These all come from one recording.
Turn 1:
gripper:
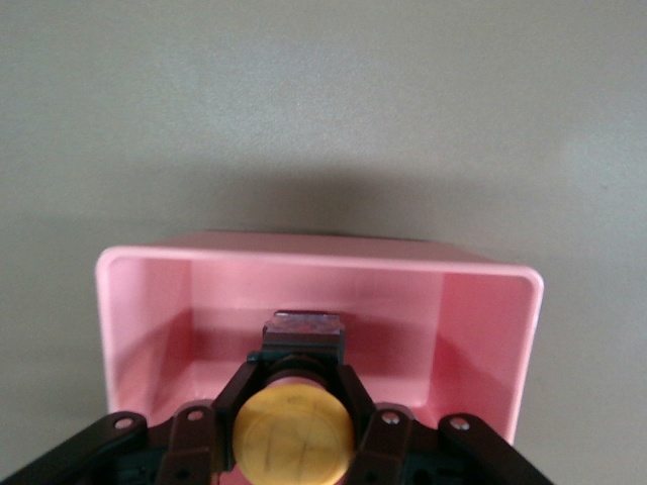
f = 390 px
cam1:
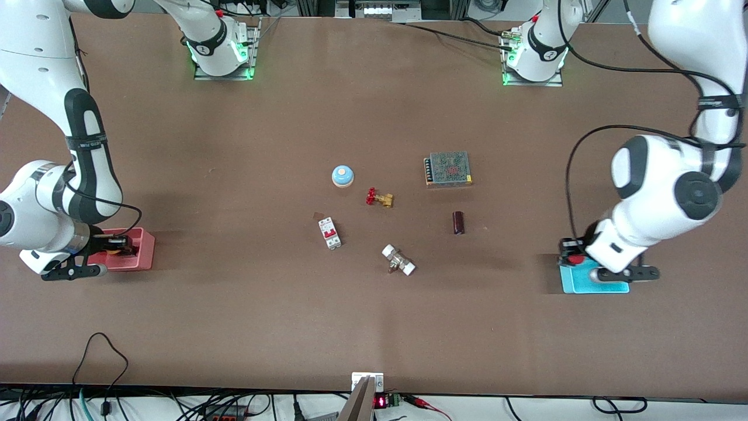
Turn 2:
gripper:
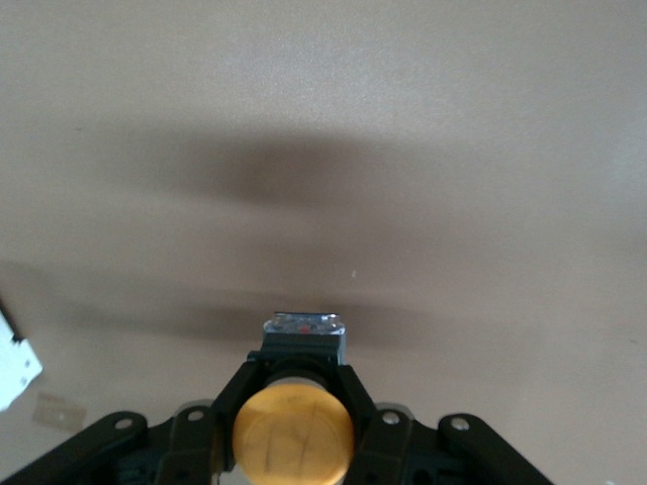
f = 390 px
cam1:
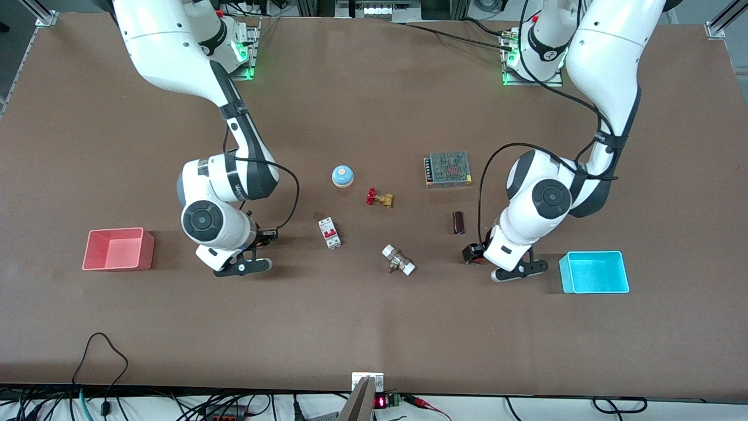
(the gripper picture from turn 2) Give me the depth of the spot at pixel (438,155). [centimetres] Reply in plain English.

It's about 19.3 centimeters away.

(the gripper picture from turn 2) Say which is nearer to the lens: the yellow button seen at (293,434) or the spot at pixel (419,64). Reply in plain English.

The yellow button seen at (293,434) is the nearer one.

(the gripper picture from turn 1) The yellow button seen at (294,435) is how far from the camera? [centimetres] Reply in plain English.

Maybe 11.4 centimeters.

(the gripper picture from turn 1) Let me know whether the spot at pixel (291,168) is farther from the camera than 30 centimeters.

Nope

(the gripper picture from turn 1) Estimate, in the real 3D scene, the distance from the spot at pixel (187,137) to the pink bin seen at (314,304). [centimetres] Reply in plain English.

Looks like 10.1 centimeters.

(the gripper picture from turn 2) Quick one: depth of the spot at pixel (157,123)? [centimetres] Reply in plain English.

Estimated at 18.6 centimeters.

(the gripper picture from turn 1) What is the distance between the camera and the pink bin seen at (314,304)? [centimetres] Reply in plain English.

I'd estimate 19.9 centimeters.

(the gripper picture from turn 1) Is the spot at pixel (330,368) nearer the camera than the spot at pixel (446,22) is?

Yep

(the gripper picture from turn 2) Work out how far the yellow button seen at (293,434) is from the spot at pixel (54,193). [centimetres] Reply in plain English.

Just about 16.9 centimeters.

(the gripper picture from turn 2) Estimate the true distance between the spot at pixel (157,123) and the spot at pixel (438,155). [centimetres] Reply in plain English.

Looks like 13.7 centimeters.

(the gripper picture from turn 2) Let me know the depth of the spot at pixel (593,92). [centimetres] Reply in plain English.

It's 18.7 centimeters away.

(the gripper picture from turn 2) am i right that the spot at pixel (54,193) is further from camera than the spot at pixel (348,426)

Yep

